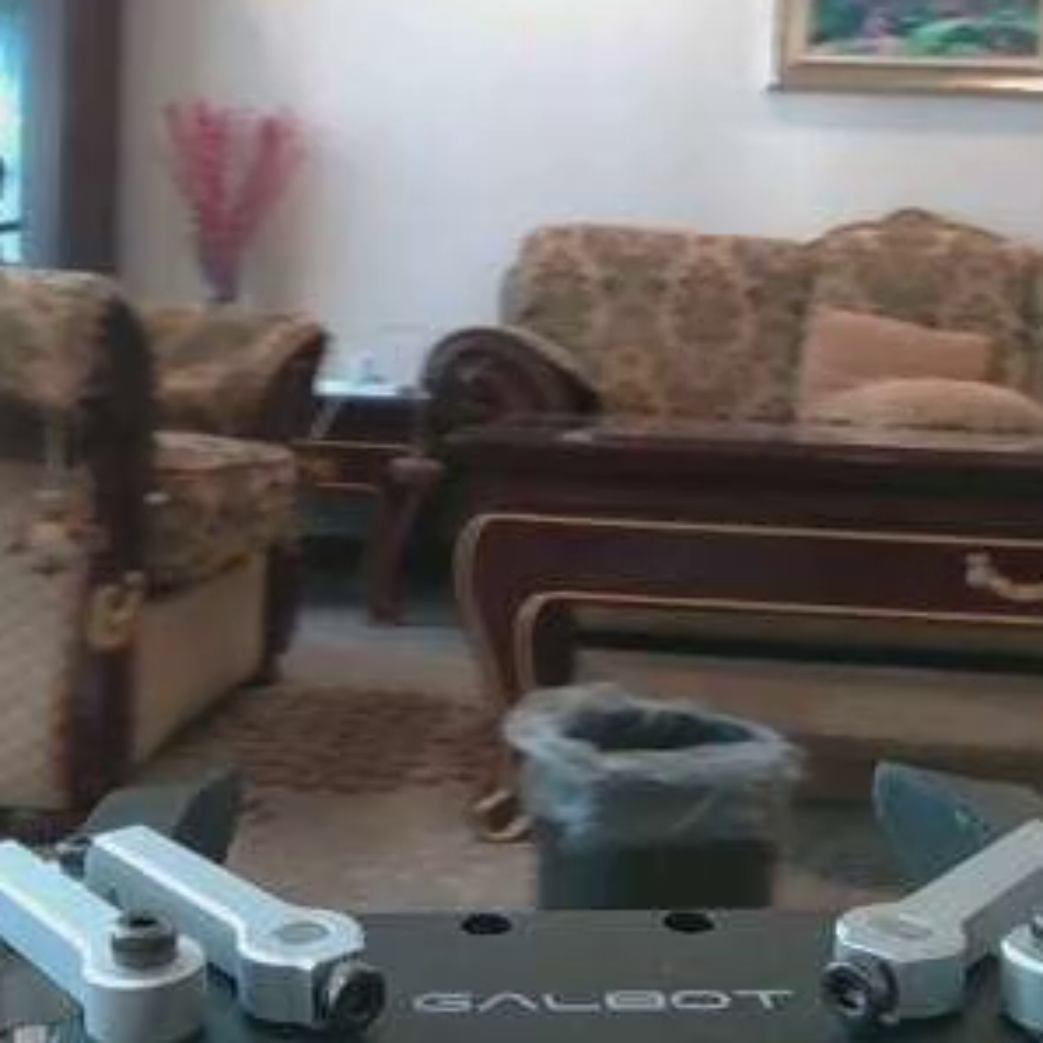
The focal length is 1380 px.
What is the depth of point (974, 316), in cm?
338.4
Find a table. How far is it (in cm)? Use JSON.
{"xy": [1041, 561], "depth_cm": 162.2}
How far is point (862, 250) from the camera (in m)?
3.466
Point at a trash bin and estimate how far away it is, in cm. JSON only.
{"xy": [649, 799], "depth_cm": 113.4}
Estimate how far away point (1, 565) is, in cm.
160.7
